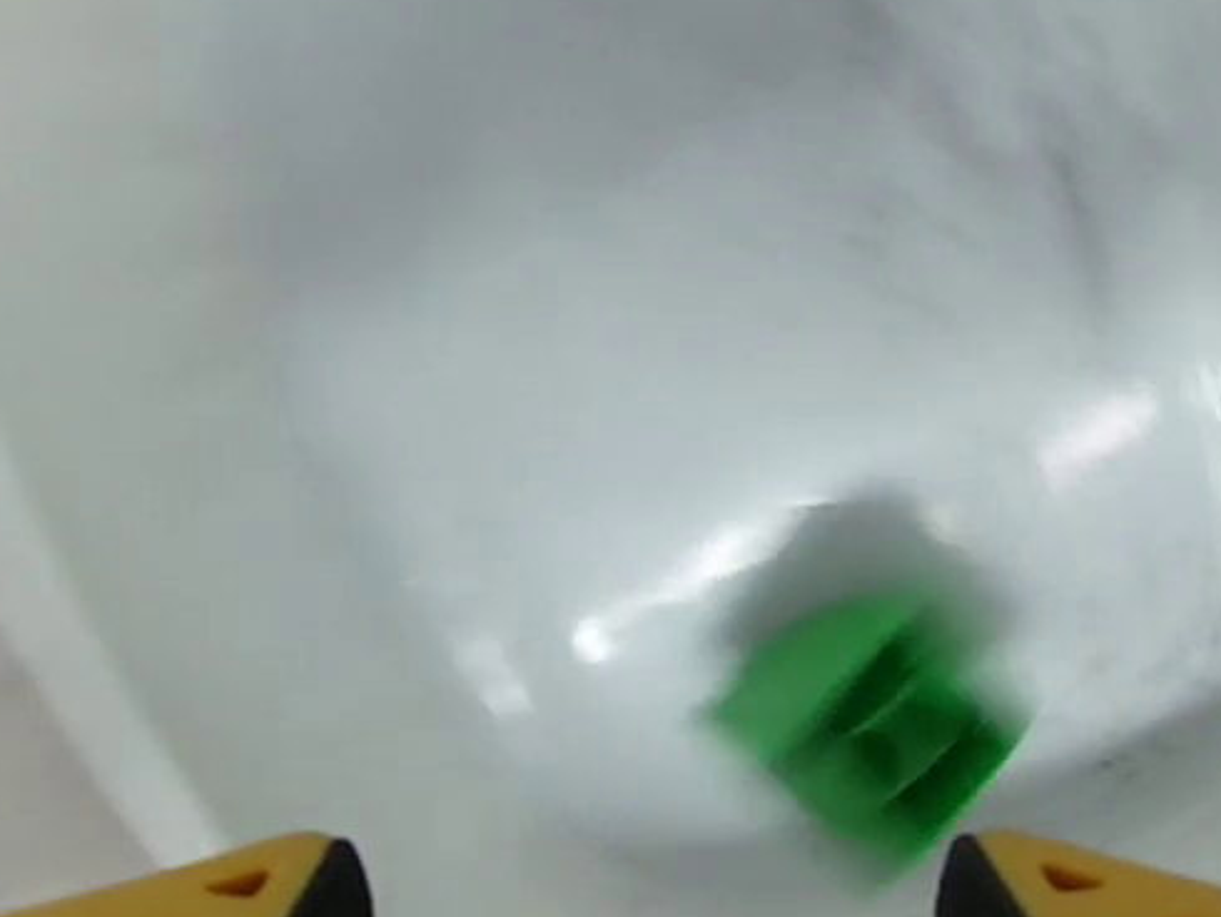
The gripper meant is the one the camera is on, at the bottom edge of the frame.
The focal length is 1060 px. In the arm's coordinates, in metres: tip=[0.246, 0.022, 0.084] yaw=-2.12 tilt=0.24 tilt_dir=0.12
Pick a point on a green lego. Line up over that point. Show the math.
Green lego: at (853, 706)
Spot straight below the gripper: (759, 560)
Gap right in the image ≈ 0.016 m
Gap up in the image ≈ -0.016 m
Image right, in the arm's axes = (cos(yaw), sin(yaw)) = (cos(-2.12), sin(-2.12)) = (-0.522, -0.853)
Image up, in the arm's axes = (-sin(yaw), cos(yaw)) = (0.853, -0.522)
Move = gap right × image right + gap up × image up = 0.016 × (-0.522, -0.853) + (-0.016) × (0.853, -0.522) = (-0.022, -0.005) m
New position = tip + move = (0.246, 0.022) + (-0.022, -0.005) = (0.224, 0.017) m
Distance to move = √((-0.022)² + (-0.005)²) = 0.023 m
Lined up before the move (within 0.02 m)? 0.023 ≥ 0.02, so no
